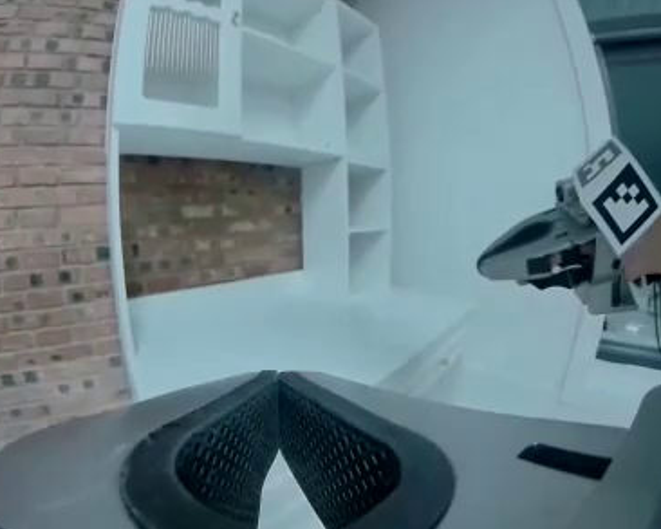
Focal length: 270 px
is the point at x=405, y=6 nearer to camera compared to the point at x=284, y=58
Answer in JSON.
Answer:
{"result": false}
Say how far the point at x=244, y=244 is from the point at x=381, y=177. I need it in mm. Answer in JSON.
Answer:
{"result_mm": 628}
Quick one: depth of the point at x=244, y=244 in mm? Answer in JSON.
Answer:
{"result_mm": 997}
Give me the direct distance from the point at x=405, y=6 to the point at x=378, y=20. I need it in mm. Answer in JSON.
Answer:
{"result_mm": 182}
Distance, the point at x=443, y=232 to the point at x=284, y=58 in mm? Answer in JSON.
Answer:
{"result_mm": 986}
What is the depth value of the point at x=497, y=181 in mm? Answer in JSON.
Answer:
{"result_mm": 1072}
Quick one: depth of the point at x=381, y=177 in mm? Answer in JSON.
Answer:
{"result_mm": 1122}
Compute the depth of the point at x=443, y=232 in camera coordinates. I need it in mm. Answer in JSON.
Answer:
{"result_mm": 1260}
